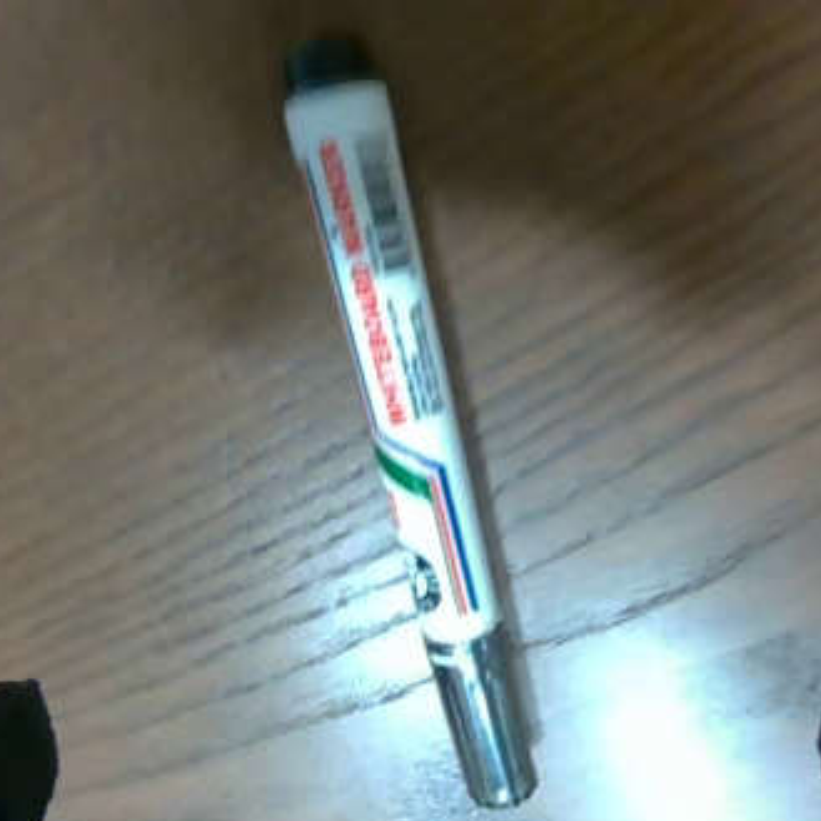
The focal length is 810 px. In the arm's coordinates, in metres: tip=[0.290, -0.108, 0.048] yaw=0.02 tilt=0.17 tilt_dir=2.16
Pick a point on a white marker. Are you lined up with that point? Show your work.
White marker: pixel (340, 116)
Spot straight below the gripper: (444, 570)
Error right in the image: about -0.016 m
Error up in the image: about 0.073 m
Image right, in the arm's axes = (cos(yaw), sin(yaw)) = (cos(0.02), sin(0.02)) = (1.000, 0.020)
Image up, in the arm's axes = (-sin(yaw), cos(yaw)) = (-0.020, 1.000)
Move = error right * image right + error up * image up = -0.016 * (1.000, 0.020) + 0.073 * (-0.020, 1.000) = (-0.017, 0.073) m
Target = tip + move = (0.290, -0.108) + (-0.017, 0.073) = (0.273, -0.035) m
Distance to move = sqrt((-0.017)^2 + 0.073^2) = 0.075 m
Lined up (within 0.02 m)? 0.075 >= 0.02, so no
